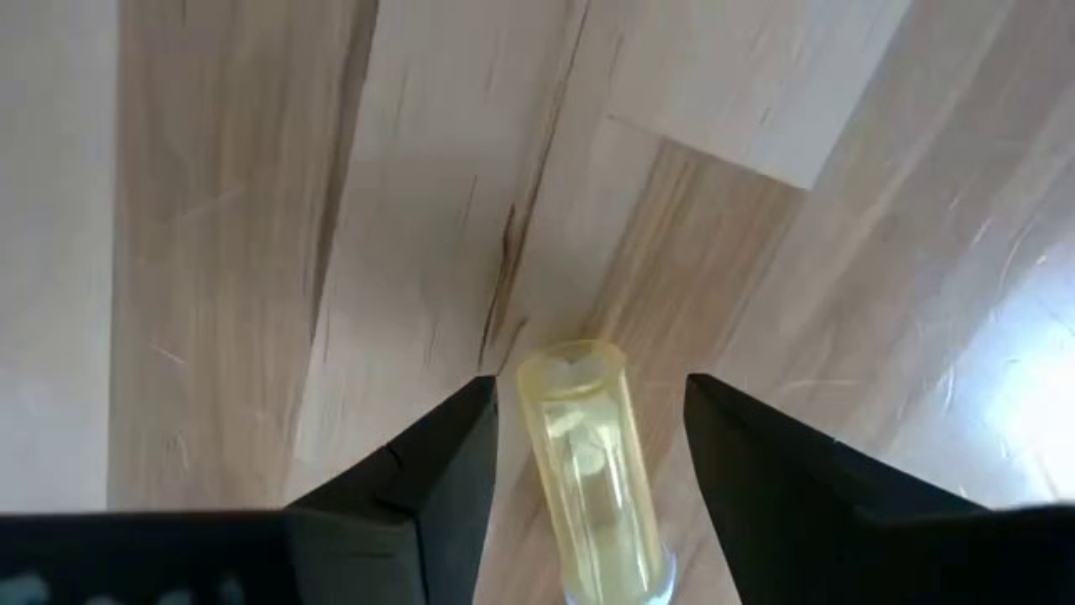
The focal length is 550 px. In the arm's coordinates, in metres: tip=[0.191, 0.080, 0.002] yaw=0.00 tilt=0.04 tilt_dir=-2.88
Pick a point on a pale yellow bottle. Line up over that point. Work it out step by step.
Pale yellow bottle: pixel (588, 462)
Where the gripper would land: (597, 370)
Error right in the picture ~ -0.001 m
Error up in the picture ~ -0.022 m
Picture right, in the arm's axes = (cos(yaw), sin(yaw)) = (cos(0.00), sin(0.00)) = (1.000, 0.000)
Picture up, in the arm's axes = (-sin(yaw), cos(yaw)) = (0.000, 1.000)
Move = error right * picture right + error up * picture up = -0.001 * (1.000, 0.000) + (-0.022) * (0.000, 1.000) = (-0.001, -0.022) m
Target = tip + move = (0.191, 0.080) + (-0.001, -0.022) = (0.190, 0.058) m
Distance to move = sqrt((-0.001)**2 + (-0.022)**2) = 0.022 m
Already lined up (within 0.02 m)? 0.022 >= 0.02, so no
